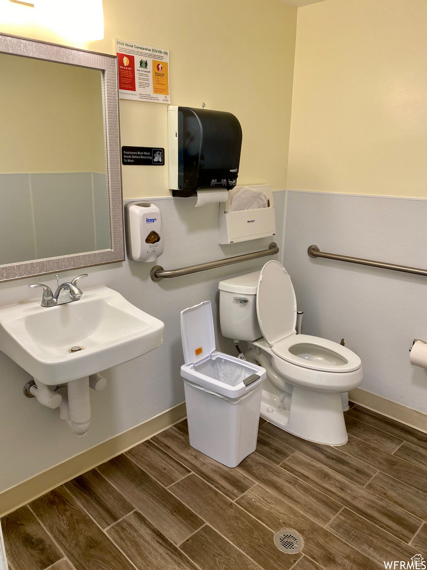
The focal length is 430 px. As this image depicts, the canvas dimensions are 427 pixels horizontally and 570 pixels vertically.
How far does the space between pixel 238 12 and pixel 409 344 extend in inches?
72.2

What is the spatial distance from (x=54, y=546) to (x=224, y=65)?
84.0 inches

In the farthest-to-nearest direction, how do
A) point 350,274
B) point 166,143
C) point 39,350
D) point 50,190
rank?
point 350,274 > point 166,143 > point 50,190 > point 39,350

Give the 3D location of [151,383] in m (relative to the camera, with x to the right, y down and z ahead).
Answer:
(-0.30, 0.48, 2.12)

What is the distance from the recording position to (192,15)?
6.15ft

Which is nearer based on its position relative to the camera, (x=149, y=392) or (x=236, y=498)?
(x=236, y=498)

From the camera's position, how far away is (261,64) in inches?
88.7

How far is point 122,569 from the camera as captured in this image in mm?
1479

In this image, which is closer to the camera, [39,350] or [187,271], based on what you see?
[39,350]

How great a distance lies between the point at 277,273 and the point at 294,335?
1.15 feet

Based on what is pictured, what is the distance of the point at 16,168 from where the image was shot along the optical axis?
1.50m

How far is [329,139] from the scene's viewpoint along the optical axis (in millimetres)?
2369

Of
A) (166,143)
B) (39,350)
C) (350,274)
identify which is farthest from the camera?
(350,274)

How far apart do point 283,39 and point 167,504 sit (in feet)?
7.69

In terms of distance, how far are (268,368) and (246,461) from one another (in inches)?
20.4

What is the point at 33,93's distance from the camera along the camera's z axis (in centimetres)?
150

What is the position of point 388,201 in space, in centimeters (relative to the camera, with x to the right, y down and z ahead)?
(88, -42, 219)

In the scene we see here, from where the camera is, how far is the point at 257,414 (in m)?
2.03

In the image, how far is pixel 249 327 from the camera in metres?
2.24

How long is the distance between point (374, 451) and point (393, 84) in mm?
1761

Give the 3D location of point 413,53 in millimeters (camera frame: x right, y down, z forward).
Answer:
(915, -1059, 1994)

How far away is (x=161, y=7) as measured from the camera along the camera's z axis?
1.76 meters

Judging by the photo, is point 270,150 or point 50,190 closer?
point 50,190
